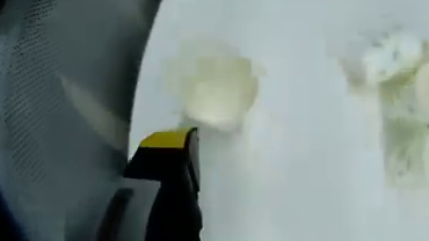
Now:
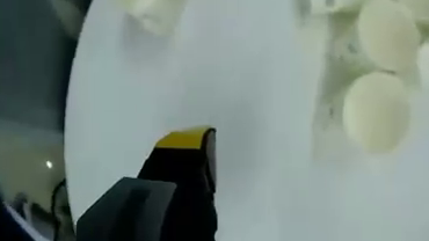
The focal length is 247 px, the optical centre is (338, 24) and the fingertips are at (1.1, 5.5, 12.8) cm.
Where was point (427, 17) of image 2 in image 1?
out of view
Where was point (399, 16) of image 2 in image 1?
out of view
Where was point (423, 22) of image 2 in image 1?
out of view
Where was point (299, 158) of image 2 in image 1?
[381, 207]
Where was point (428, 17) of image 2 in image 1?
out of view
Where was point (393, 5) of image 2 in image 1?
out of view
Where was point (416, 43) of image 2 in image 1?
out of view
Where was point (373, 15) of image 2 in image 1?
[426, 80]
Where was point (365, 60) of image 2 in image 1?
[426, 119]
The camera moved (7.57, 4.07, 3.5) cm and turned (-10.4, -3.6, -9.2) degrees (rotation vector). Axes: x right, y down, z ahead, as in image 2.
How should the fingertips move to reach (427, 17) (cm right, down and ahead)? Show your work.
Same point in image 1: out of view, so can't triangulate
Estimated depth ≈ 26.2 cm
Right of the camera ≈ 9.9 cm
Down from the camera ≈ -0.7 cm
From the fingertips = (right, down, depth) − fingertips = (9.9, -0.7, 26.2) − (1.1, 5.5, 12.8) = (8.8, -6.2, 13.4) cm
Between the fingers? no
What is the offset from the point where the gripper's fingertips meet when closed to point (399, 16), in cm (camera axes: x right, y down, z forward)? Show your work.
Same point in image 1: out of view, so can't triangulate
Estimated depth ≈ 24.5 cm
Right of the camera = (x − centre x) × depth ÷ focal length = (399 − 338) × 24.5 ÷ 247 = 6.1 cm
Down from the camera = (y − centre y) × depth ÷ focal length = (16 − 24) × 24.5 ÷ 247 = -0.8 cm
From the fingertips = (right, down, depth) − fingertips = (6.1, -0.8, 24.5) − (1.1, 5.5, 12.8) = (5.0, -6.3, 11.7) cm
Between the fingers? no
